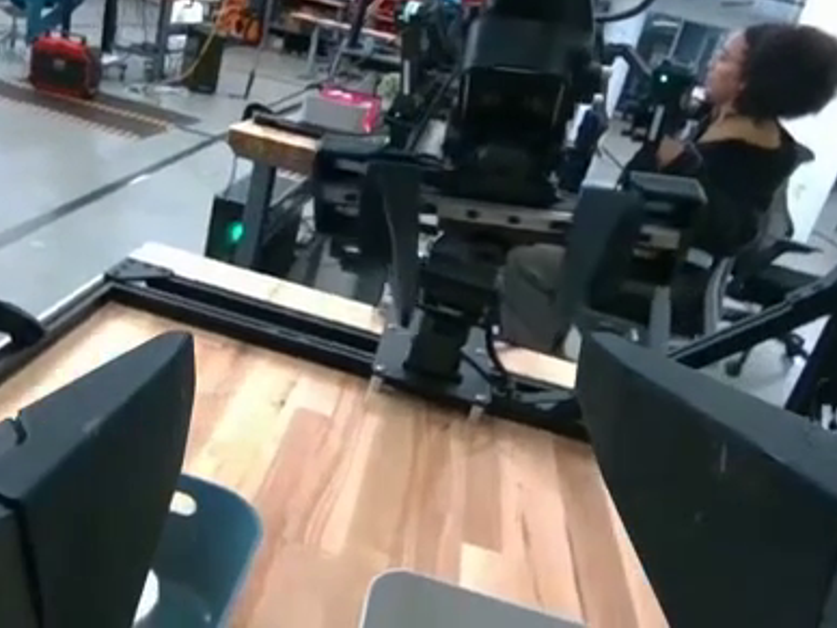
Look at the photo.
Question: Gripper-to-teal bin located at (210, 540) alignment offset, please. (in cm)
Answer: Go 9.0 cm to the left and 26.4 cm down.

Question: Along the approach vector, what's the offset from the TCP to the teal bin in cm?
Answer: 24.7 cm.

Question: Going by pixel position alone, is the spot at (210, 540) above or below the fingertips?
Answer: The spot at (210, 540) appears below the fingertips in the frame.

